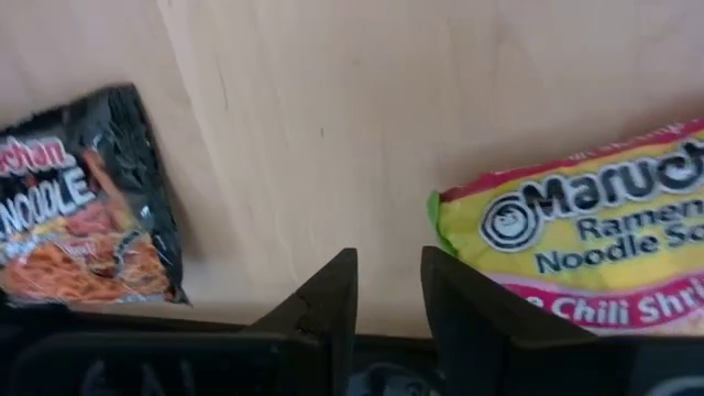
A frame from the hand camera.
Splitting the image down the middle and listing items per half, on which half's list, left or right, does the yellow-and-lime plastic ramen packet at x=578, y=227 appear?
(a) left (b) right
b
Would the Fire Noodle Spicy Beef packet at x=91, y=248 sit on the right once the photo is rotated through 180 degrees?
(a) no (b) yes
b
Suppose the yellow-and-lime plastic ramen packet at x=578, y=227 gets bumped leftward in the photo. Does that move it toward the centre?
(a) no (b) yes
b
